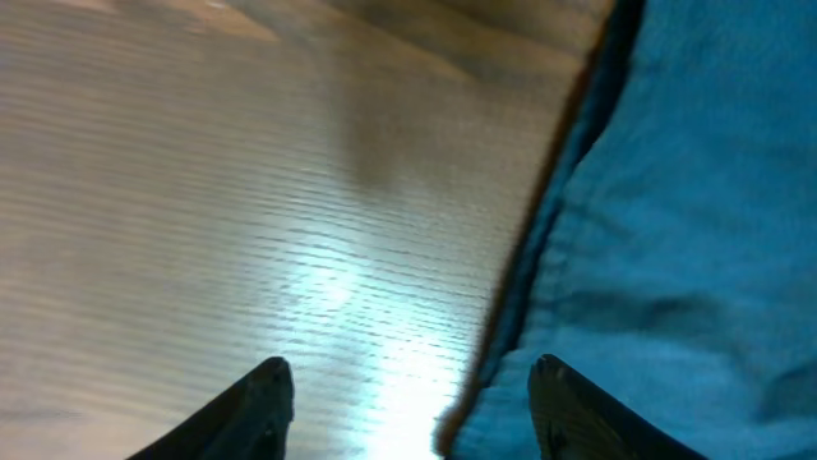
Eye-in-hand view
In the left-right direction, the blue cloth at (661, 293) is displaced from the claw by 118 millimetres right.
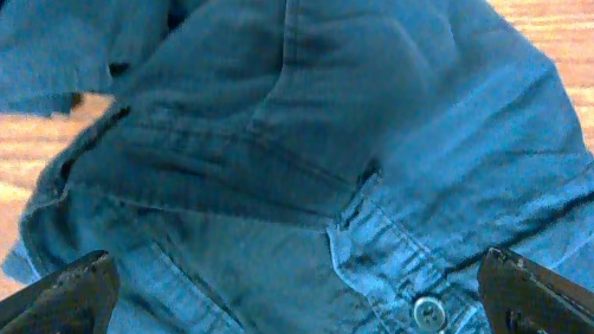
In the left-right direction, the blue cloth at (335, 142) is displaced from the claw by 19 millimetres right.
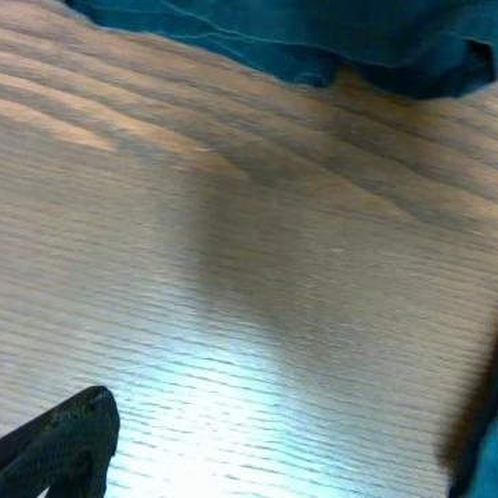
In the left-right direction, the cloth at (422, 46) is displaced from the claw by 44 millimetres right.
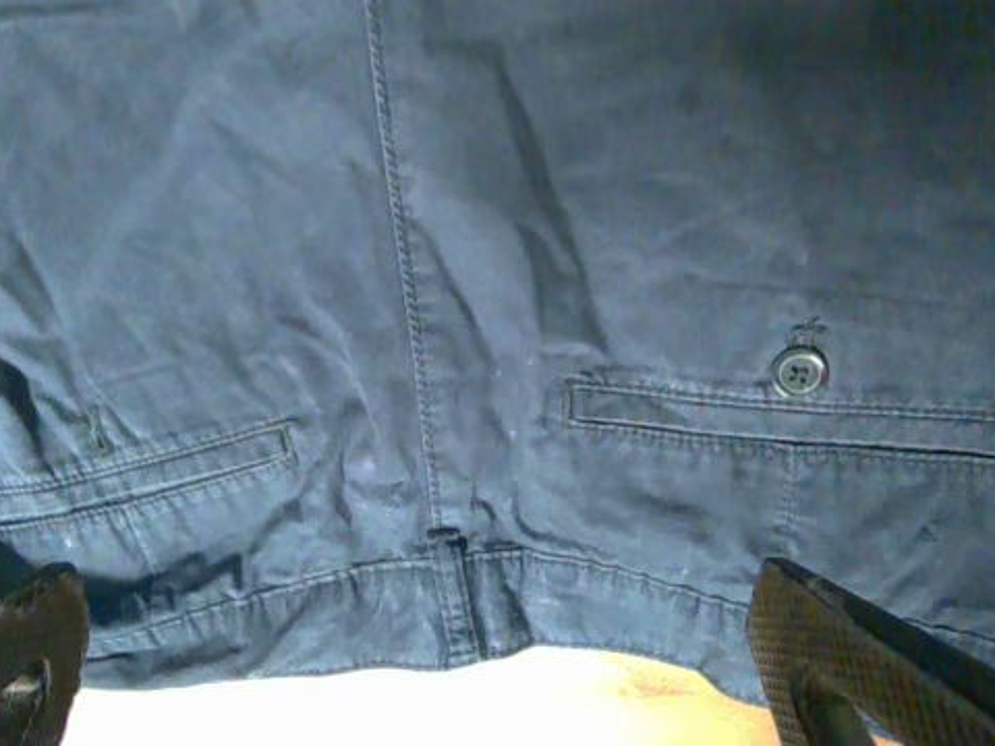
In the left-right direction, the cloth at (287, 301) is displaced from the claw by 46 millimetres left.
